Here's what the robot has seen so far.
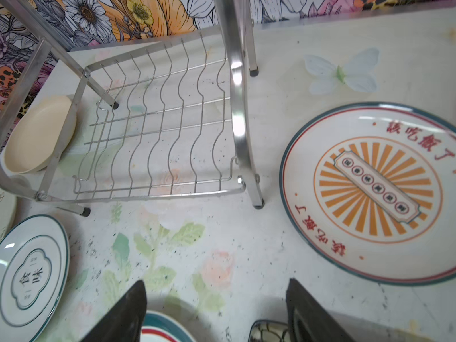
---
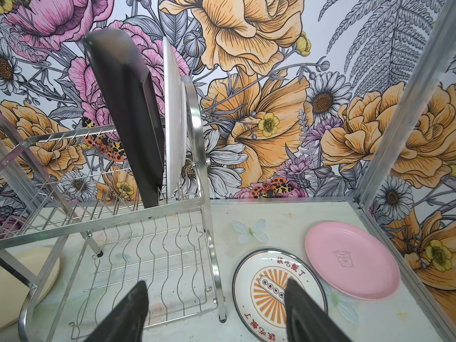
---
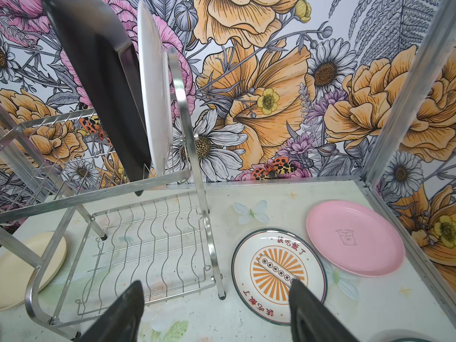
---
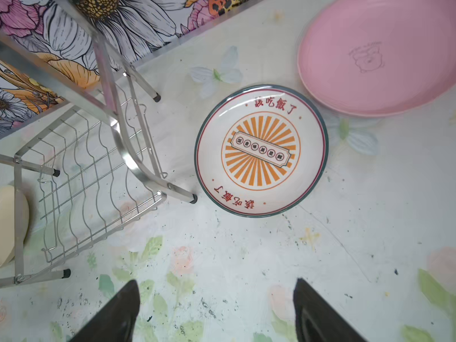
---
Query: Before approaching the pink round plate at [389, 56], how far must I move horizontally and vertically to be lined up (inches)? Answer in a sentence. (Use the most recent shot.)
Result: The end effector points straight at the pink round plate at [389, 56] after shifting 10.0in right and 4.5in up.
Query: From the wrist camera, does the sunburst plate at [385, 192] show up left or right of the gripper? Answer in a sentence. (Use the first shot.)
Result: Measured against the claw, the sunburst plate at [385, 192] lies right.
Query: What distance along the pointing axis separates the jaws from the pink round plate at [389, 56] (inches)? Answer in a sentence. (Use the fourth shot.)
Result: Along the gripper's pointing direction, the pink round plate at [389, 56] lies ahead of the fingertips by 10.2in.
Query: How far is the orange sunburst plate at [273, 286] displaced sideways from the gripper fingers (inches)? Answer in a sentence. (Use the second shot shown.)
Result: The lateral move that lines the hand up with the orange sunburst plate at [273, 286] is 5.4in right.
